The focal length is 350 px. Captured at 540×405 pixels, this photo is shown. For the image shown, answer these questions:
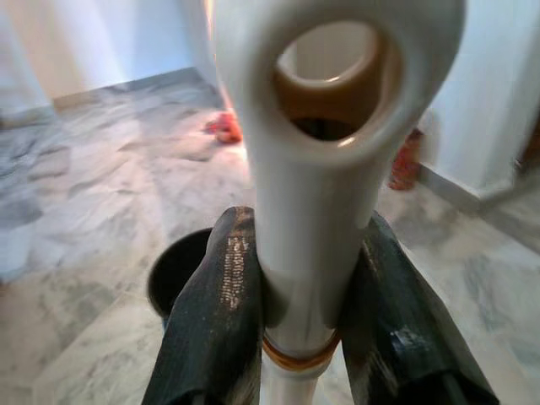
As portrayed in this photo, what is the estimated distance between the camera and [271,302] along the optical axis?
0.07 meters

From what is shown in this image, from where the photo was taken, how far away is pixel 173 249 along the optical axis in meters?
0.83

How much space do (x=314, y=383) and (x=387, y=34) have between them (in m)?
0.10

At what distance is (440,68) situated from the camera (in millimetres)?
64

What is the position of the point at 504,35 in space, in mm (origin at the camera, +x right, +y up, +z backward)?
(620, 448, -924)

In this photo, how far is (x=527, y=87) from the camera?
94.0 centimetres

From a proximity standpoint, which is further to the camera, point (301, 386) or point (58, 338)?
point (58, 338)

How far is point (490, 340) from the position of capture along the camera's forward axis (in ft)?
2.83

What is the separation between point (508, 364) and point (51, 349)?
1186mm

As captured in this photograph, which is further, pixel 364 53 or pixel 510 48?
pixel 510 48

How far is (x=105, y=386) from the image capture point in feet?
2.84

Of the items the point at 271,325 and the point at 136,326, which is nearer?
the point at 271,325

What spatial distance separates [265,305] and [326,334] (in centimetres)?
1.8

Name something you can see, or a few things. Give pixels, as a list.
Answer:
- white broom handle [317, 211]

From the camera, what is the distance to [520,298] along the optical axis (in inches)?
36.73

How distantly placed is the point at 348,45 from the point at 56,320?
4.014 ft

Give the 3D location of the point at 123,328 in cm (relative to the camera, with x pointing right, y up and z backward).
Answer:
(-42.8, -36.1, -98.0)

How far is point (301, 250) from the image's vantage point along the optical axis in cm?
6.1
